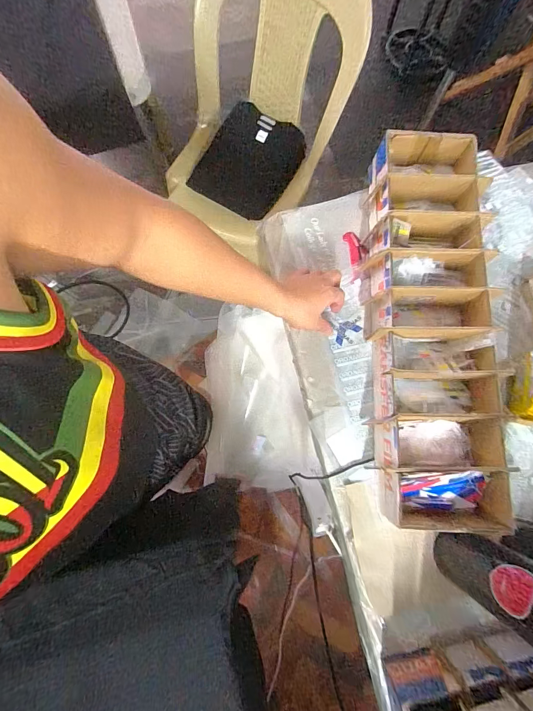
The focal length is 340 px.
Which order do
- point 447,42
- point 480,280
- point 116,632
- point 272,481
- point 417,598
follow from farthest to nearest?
point 447,42
point 272,481
point 480,280
point 417,598
point 116,632

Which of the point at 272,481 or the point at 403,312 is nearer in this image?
the point at 403,312

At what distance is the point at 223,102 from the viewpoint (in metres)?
1.018

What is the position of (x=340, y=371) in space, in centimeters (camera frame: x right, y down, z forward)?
(12.3, 2.6, 56.0)

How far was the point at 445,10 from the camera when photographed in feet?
4.910

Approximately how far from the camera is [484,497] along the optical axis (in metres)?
0.477

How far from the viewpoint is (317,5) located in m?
0.789

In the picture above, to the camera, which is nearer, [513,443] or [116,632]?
[116,632]

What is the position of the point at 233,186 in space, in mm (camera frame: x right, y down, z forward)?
(-106, -551, 1103)

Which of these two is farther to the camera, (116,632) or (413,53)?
(413,53)

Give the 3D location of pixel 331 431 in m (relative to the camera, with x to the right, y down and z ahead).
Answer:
(0.104, 0.121, 0.540)

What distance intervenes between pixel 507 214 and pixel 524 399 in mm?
361

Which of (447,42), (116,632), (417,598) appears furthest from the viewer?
(447,42)

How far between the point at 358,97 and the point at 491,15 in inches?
29.04

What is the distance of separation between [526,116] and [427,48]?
61.6cm

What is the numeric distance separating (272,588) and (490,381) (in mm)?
1074

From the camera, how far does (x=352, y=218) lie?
2.017ft

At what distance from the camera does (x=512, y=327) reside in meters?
0.586

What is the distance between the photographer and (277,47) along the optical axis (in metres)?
0.888

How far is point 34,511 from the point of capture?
20.3 cm

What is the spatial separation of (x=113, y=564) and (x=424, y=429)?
1.451 ft

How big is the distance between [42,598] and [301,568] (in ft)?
3.407

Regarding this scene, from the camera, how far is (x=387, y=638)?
481 millimetres
